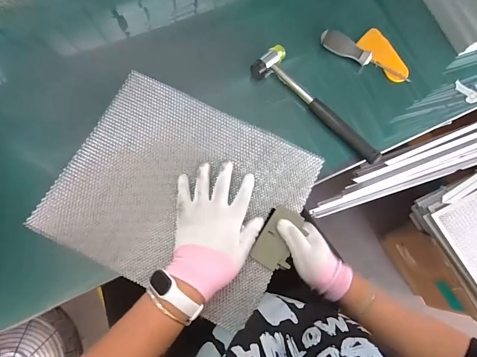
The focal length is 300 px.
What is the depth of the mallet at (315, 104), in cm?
46.3
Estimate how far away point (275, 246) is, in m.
0.410
